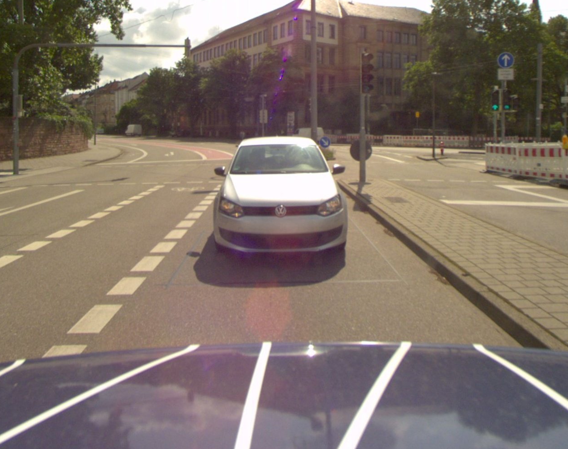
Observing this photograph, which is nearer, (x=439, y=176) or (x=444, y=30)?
(x=439, y=176)

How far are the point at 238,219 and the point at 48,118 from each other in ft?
80.3

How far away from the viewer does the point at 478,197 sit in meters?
10.4

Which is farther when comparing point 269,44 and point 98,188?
point 269,44

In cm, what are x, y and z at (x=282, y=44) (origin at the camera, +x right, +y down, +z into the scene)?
(-38, -2817, 6069)

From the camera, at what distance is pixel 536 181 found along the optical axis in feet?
42.4

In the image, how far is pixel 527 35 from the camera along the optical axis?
43.5m

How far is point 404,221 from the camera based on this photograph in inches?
273

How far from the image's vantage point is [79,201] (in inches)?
403

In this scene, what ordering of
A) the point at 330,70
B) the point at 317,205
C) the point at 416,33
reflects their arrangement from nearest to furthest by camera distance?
the point at 317,205, the point at 330,70, the point at 416,33

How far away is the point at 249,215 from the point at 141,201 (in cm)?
615

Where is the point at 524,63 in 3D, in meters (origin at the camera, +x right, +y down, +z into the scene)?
(27.63, -18.36, 45.83)

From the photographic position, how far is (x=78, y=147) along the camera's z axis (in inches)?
1146

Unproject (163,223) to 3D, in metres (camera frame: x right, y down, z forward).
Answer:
(-2.27, -0.04, 7.72)

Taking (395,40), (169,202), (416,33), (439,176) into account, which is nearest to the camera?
(169,202)

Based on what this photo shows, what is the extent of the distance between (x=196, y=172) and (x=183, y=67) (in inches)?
2539

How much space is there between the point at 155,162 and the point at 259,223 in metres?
19.1

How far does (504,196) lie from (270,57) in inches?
1896

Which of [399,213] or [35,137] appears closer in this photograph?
[399,213]

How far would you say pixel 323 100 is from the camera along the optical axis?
58.9 metres

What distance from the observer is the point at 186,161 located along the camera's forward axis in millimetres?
22968

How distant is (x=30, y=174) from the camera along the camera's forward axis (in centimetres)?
1675

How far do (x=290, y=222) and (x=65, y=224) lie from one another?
5113 mm
